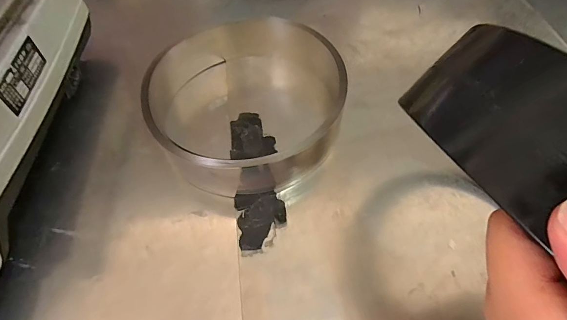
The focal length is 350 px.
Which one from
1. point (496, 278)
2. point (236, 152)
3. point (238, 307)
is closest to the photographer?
point (496, 278)

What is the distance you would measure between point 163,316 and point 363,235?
0.515 ft

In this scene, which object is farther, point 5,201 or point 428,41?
point 428,41

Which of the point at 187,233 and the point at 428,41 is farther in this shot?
the point at 428,41

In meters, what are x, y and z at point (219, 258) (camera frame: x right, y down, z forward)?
(-0.049, 0.075, 0.262)

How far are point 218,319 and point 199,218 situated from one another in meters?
0.08

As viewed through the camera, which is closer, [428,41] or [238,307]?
[238,307]

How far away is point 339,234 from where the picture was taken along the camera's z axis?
0.27m

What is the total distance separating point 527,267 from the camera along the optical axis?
122 millimetres

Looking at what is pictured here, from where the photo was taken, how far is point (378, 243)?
0.854ft

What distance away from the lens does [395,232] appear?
0.859 feet

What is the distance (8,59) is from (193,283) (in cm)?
22.0

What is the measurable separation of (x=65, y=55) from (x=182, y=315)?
0.26 m

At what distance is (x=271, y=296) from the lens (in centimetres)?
24.1

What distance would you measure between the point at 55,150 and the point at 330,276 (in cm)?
27.1

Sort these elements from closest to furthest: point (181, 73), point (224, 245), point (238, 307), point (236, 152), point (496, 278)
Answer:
point (496, 278) → point (238, 307) → point (224, 245) → point (236, 152) → point (181, 73)

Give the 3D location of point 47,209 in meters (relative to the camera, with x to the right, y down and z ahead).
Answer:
(-0.205, 0.043, 0.296)

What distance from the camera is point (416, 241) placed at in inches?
10.04

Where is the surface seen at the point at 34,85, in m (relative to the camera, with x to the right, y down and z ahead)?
(-0.206, -0.061, 0.284)

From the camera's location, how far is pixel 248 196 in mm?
286

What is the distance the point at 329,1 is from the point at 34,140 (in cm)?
36.1

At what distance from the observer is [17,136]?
259mm

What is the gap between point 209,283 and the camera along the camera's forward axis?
254mm
